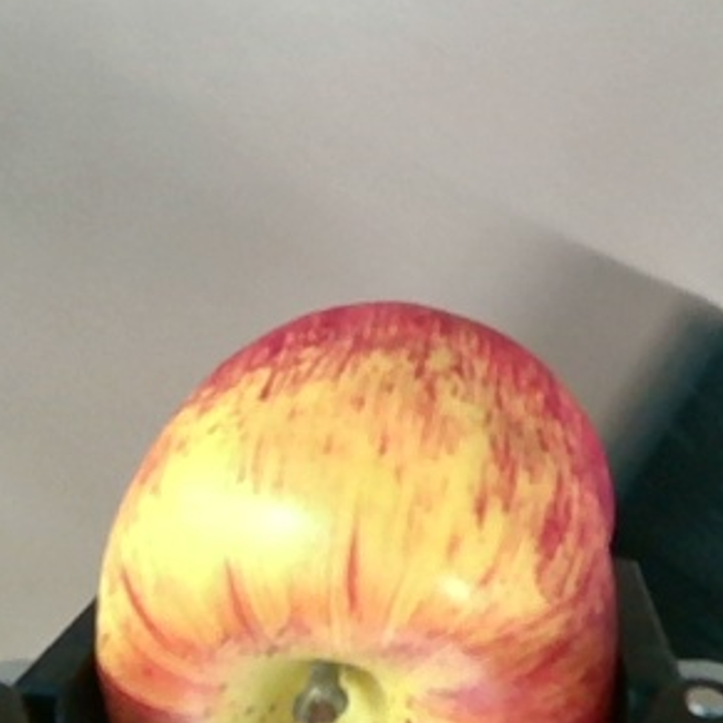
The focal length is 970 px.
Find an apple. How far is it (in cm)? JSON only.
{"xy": [361, 609], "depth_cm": 10.5}
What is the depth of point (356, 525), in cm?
10.6
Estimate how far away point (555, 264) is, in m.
0.423
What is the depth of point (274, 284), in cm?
44.7
